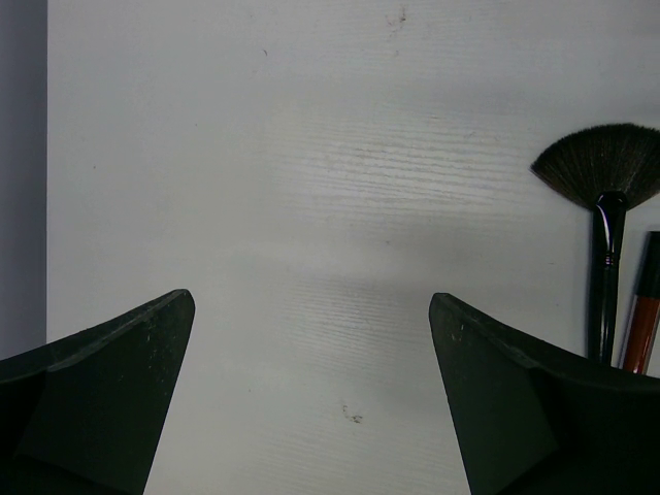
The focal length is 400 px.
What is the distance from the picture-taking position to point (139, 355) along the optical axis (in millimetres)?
109

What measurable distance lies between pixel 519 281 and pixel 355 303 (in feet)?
0.351

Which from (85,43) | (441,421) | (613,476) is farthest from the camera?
(85,43)

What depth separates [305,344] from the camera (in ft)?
0.966

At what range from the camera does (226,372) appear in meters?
0.314

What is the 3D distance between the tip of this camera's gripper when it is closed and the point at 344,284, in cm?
13.4

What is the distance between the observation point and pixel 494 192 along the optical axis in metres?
0.251

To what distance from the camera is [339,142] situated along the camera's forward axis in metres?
0.272

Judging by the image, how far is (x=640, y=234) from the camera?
233 millimetres

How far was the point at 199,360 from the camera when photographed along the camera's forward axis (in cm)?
31.9

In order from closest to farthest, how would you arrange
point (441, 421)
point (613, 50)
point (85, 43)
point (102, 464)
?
point (102, 464)
point (613, 50)
point (441, 421)
point (85, 43)

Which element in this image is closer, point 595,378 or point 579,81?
point 595,378

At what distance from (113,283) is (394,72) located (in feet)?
0.893

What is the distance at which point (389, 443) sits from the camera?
286 millimetres

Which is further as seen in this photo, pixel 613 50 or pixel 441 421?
pixel 441 421

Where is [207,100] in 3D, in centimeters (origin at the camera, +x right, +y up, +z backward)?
(-8.6, 11.3, -29.4)

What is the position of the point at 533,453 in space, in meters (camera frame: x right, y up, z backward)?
(0.040, -0.038, -0.076)

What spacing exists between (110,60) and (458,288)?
0.312 m

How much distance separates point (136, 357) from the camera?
0.107m

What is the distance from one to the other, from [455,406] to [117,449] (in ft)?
0.309

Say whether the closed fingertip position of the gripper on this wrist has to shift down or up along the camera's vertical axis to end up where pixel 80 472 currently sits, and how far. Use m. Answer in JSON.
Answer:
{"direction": "down", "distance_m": 0.029}

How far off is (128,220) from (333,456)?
0.800 feet

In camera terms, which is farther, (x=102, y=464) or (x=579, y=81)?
(x=579, y=81)

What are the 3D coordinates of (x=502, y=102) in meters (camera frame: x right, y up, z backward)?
(0.108, 0.093, -0.244)

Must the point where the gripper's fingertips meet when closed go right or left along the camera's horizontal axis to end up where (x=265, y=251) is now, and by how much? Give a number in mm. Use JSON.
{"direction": "left", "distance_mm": 38}

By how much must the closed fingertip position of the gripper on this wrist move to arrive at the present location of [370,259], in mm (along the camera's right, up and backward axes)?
(36, 14, -126)

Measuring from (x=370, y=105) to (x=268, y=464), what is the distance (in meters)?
0.277
